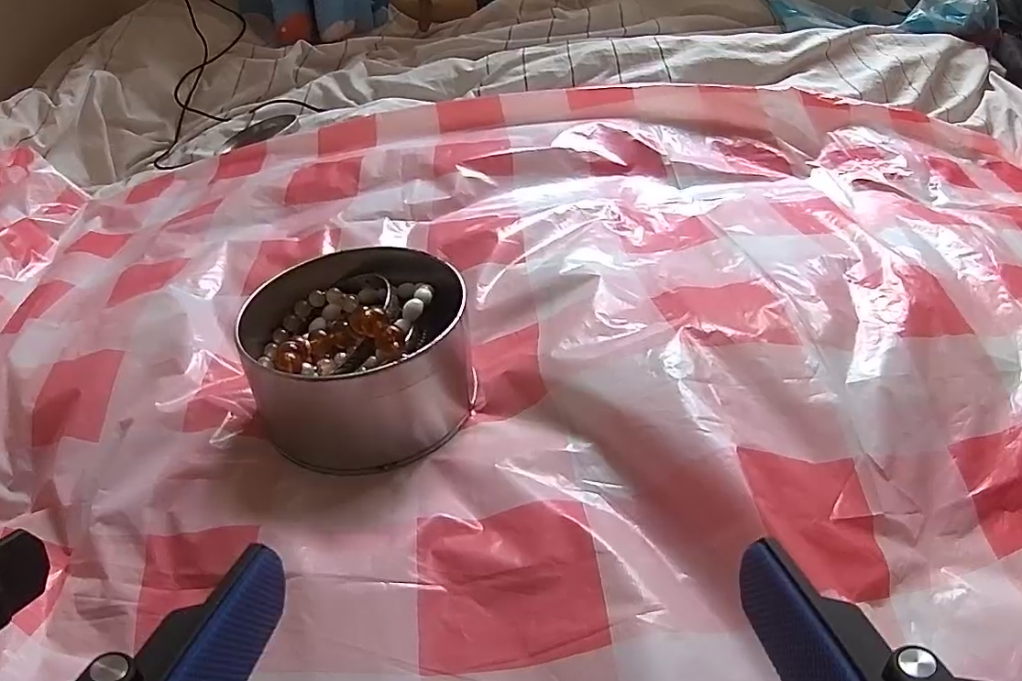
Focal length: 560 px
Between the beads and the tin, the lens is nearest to the tin.
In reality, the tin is 8.6 centimetres wide.
